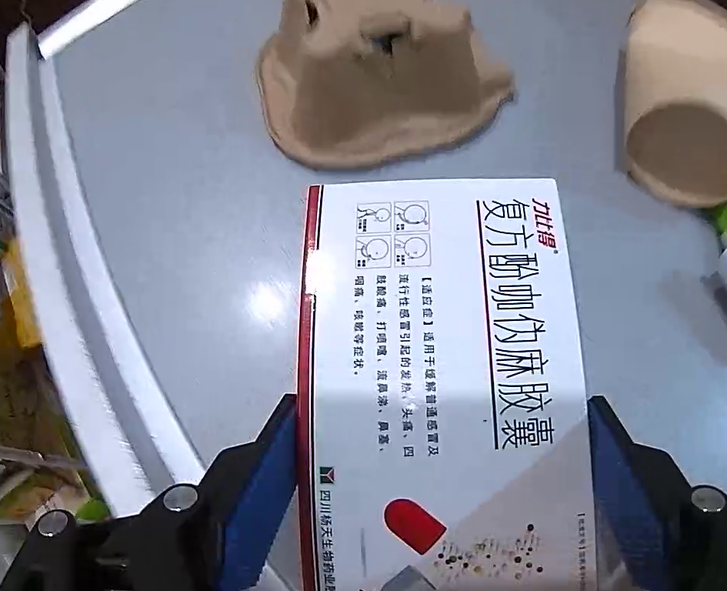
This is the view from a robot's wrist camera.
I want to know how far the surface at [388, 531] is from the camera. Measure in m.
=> 0.094 meters
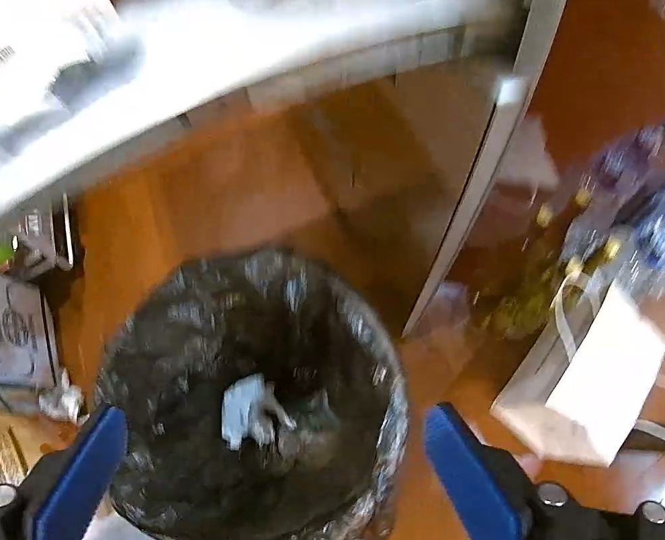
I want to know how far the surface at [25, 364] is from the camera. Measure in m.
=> 0.659 meters
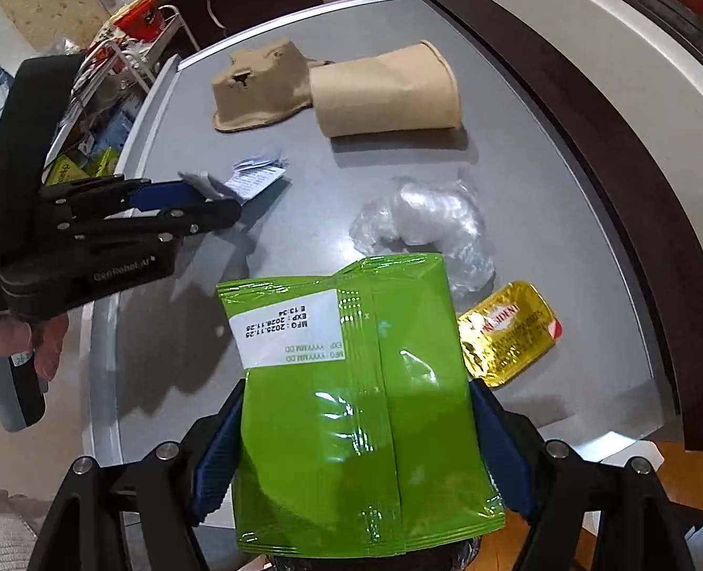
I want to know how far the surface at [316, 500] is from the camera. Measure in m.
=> 0.082 meters
